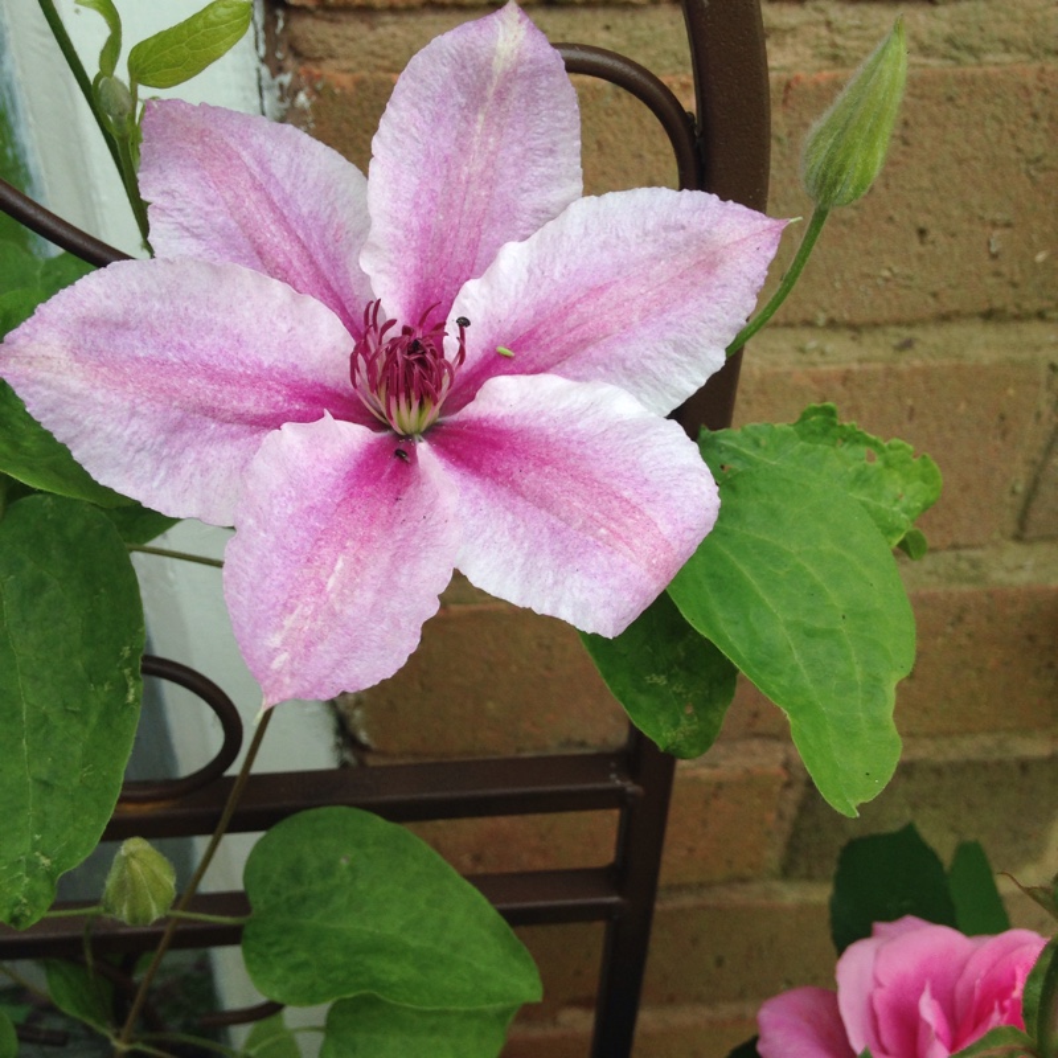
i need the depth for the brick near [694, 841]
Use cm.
Its depth is about 66 centimetres.
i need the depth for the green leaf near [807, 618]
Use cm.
Its depth is about 35 centimetres.
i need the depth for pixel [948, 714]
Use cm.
Its depth is about 63 centimetres.
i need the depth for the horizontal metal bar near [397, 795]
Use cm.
Its depth is about 51 centimetres.
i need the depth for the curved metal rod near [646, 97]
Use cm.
Its depth is about 37 centimetres.
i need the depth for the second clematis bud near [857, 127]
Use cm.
Its depth is about 35 centimetres.
